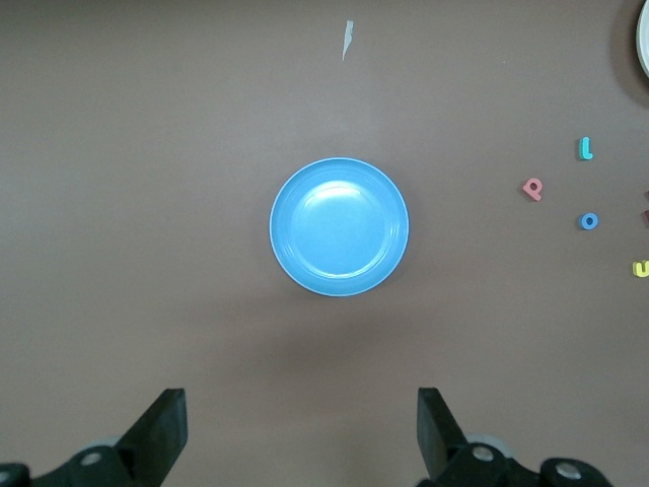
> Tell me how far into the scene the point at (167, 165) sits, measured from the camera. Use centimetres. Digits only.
56.3
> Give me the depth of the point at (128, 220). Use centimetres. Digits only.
57.2
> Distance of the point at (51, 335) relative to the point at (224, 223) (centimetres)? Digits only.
31.7
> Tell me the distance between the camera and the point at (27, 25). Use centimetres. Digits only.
53.3
